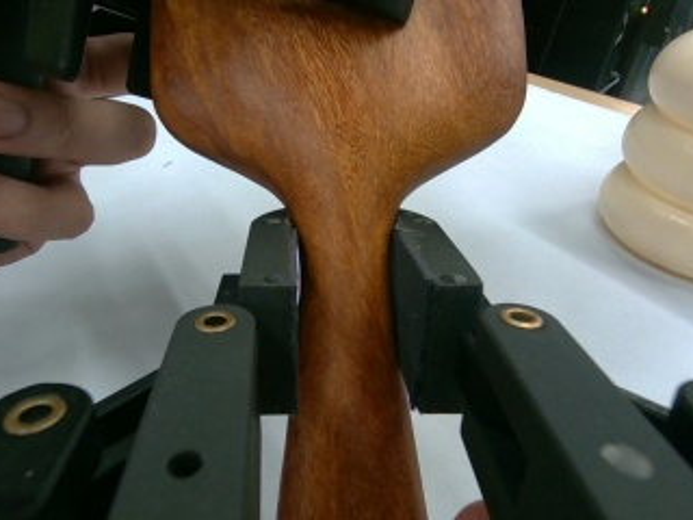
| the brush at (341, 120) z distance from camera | 10cm. |
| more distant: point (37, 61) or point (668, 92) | Point (668, 92). |
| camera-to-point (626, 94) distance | 148cm. |
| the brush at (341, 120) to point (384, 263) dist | 3cm. |
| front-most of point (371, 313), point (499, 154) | Point (371, 313). |
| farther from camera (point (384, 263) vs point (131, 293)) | Point (131, 293). |
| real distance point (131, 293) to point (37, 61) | 12cm. |
